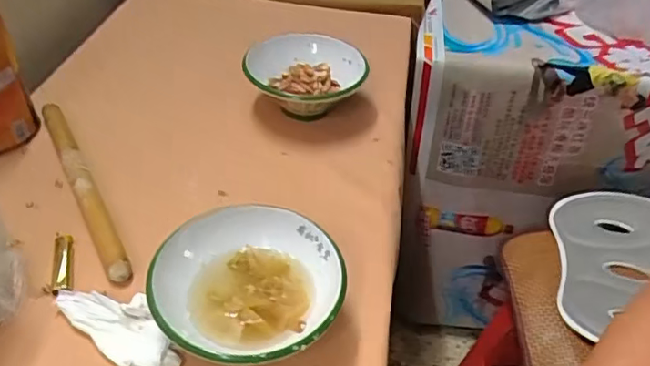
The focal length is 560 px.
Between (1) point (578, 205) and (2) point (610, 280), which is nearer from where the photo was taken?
(2) point (610, 280)

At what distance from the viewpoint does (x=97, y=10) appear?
3.890 ft

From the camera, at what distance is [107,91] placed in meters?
1.257

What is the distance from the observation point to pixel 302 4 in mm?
1233

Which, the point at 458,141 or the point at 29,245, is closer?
the point at 29,245

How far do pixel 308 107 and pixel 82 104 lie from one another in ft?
2.229

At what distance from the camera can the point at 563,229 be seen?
3.058ft

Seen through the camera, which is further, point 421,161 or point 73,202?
point 421,161

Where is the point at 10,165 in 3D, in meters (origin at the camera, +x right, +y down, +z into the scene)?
(-0.431, -0.024, 0.766)

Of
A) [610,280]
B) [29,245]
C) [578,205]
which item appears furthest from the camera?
[578,205]

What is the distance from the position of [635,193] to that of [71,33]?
121.8cm

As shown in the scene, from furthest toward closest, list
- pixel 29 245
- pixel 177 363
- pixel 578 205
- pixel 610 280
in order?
pixel 578 205 > pixel 610 280 > pixel 29 245 > pixel 177 363

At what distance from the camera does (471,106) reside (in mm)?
983

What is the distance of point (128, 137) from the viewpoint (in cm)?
128.4

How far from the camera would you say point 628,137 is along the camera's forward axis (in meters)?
0.980

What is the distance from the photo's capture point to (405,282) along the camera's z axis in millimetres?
1276

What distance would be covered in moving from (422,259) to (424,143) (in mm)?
306

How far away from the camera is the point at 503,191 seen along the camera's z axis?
1.076 meters

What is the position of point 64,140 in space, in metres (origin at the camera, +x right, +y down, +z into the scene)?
(-0.365, -0.059, 0.783)

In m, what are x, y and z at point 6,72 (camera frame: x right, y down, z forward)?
(-0.426, -0.148, 0.748)

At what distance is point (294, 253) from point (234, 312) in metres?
0.093

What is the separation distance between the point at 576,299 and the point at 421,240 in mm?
396

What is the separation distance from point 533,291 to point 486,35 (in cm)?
53.4
